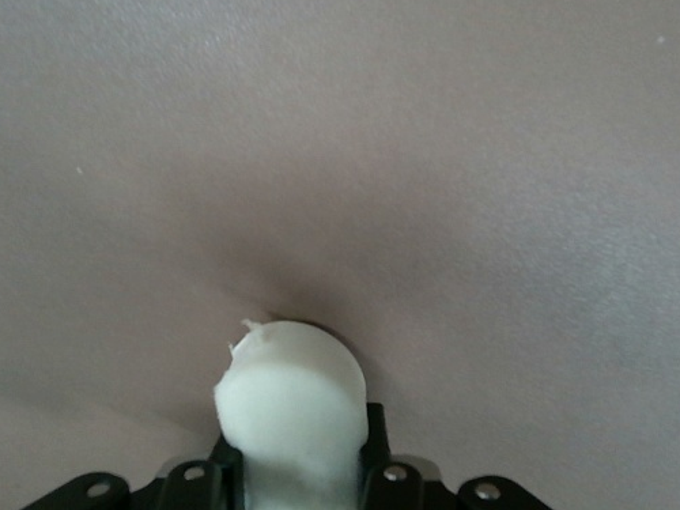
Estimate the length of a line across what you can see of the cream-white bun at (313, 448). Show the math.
Real span: about 3.2 cm
Edges: (234, 448), (361, 448)
Span in pixels = 361 - 234 = 127 px
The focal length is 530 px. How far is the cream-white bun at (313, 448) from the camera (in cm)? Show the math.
Depth = focal length * real span / span in pixels = 530 * 3.2 / 127 = 13.4 cm
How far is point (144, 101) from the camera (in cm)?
13.8
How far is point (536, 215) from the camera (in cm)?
15.1
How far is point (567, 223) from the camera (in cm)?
15.2
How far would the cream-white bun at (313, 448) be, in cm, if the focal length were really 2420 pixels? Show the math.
Depth = focal length * real span / span in pixels = 2420 * 3.2 / 127 = 61.0 cm
